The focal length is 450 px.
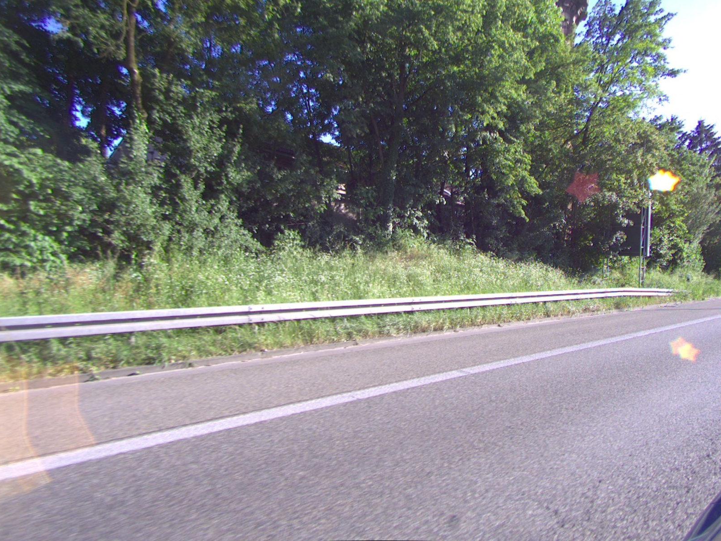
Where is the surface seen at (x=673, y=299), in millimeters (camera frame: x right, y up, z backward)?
(14691, -1302, -20378)

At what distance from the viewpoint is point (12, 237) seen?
29.7ft

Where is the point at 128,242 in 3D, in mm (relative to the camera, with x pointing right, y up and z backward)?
(-5371, 629, -10648)

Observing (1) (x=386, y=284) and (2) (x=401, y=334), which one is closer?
(2) (x=401, y=334)

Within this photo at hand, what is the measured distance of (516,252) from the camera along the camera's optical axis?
20646 mm

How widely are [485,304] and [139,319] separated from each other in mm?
8432

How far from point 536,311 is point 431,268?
371 cm

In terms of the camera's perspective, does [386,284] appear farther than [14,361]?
Yes

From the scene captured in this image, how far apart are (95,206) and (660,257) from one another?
32.8 metres

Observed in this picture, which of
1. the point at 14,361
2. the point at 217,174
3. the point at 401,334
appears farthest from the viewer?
the point at 217,174

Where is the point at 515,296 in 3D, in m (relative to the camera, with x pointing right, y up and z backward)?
(4.59, -0.75, -13.05)

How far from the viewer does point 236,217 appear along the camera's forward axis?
13.9 m

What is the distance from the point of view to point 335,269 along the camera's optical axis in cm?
1342

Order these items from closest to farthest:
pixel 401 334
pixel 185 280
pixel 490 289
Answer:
pixel 401 334
pixel 185 280
pixel 490 289

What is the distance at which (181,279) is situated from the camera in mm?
10046

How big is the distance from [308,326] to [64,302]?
431 centimetres

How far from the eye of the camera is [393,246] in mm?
16596

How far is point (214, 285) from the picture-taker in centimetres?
1005

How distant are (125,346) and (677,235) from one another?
120 feet

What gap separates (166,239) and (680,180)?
85.9 feet

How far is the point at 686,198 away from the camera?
28.2 metres

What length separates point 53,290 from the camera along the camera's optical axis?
9.23 metres

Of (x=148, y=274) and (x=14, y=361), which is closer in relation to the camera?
(x=14, y=361)
